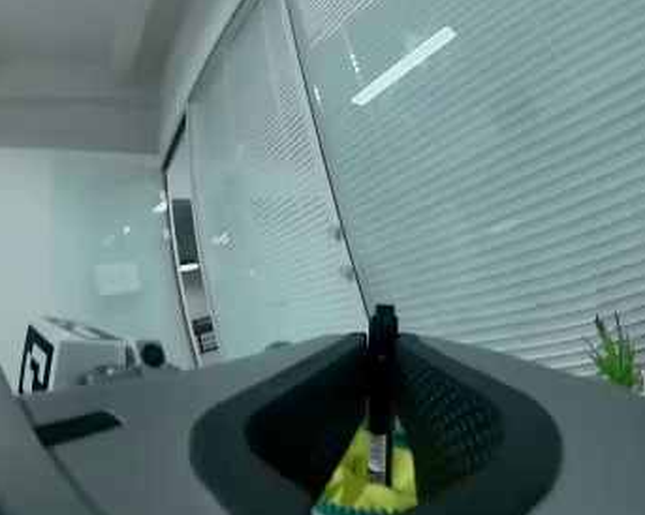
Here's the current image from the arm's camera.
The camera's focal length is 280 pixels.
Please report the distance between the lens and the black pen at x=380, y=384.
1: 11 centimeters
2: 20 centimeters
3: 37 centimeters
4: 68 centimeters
1

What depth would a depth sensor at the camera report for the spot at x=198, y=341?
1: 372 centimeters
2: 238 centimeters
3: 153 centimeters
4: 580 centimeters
2

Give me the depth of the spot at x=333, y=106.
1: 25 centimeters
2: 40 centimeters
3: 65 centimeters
3

